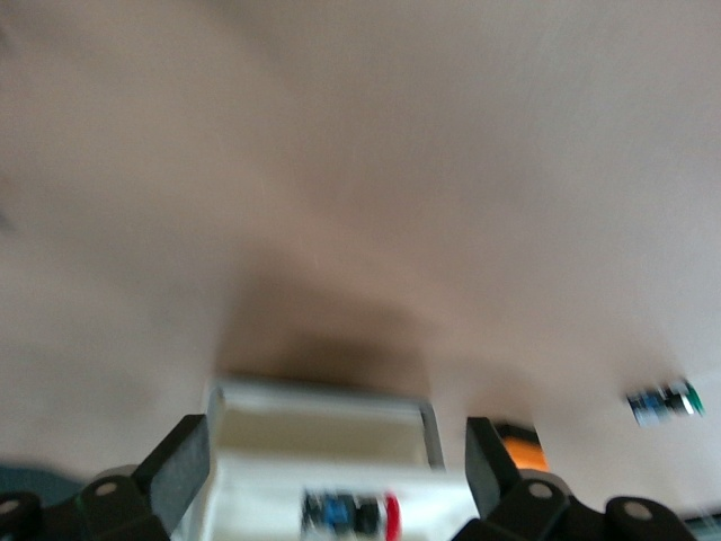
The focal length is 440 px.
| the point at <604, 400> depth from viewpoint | 591 mm |
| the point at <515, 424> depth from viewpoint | 640 mm |
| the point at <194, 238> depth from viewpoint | 344 mm |
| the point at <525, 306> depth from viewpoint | 425 mm |
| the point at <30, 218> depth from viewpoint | 322 mm |
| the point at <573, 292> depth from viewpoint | 412 mm |
